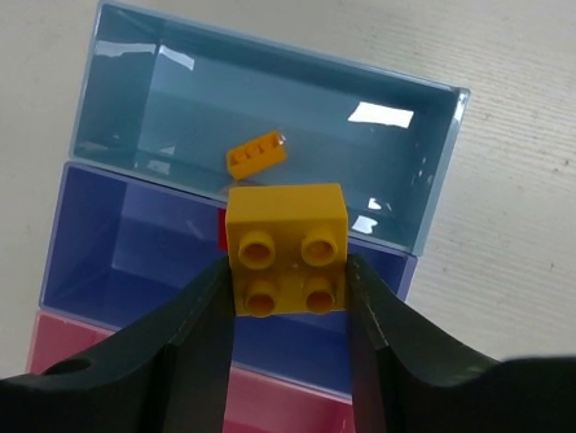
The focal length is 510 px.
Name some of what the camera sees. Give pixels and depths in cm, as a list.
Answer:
- light blue tray [281,105]: 28.8 cm
- yellow brick [288,250]: 13.4 cm

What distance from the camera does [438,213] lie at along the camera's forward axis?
288 mm

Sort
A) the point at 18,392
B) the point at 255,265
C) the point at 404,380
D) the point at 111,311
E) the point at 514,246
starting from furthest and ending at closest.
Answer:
the point at 514,246 > the point at 111,311 > the point at 255,265 > the point at 404,380 > the point at 18,392

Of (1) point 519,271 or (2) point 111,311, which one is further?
(1) point 519,271

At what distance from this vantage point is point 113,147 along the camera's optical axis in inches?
10.69

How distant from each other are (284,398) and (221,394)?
20.8 centimetres

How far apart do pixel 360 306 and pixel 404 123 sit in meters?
0.196

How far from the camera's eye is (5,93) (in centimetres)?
31.2

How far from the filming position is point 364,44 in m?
0.279

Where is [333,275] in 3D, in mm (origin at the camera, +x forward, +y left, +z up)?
(138, -12, -16)

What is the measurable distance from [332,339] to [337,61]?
159 millimetres

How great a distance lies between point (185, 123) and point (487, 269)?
19.2 centimetres

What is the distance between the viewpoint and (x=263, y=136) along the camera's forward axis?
282 mm

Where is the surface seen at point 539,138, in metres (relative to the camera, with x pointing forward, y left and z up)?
(0.274, -0.139, 0.043)

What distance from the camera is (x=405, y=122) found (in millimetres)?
280

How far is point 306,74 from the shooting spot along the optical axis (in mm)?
280

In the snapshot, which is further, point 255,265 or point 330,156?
point 330,156

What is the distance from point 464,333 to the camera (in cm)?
29.7
